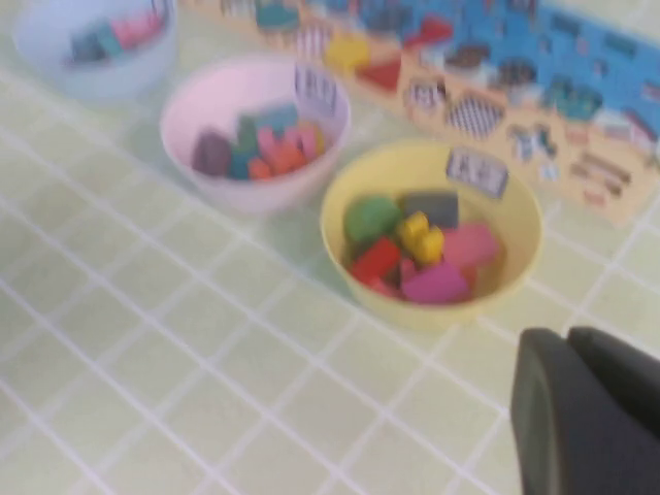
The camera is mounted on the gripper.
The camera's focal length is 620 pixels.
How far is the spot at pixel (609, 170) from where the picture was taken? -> around 41.0 cm
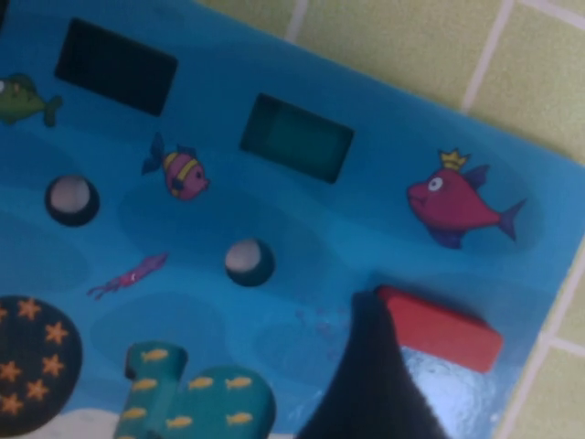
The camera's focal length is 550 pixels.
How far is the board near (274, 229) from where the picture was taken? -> around 14.8 cm
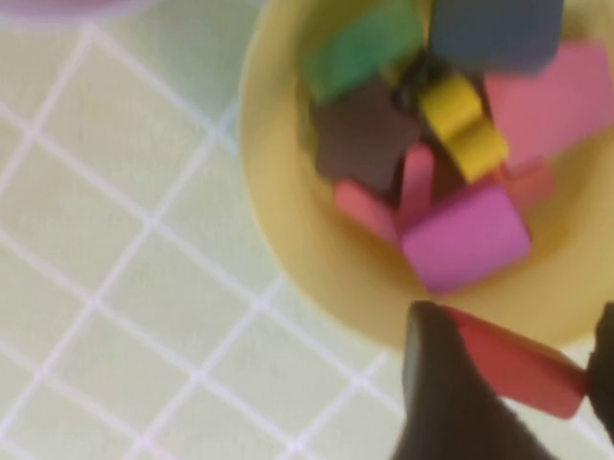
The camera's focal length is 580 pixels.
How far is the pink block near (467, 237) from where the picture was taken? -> around 18.1 cm
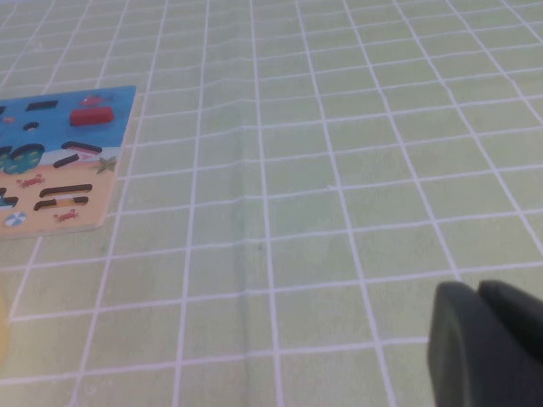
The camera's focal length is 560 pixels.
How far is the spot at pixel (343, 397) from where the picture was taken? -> around 24.3 cm
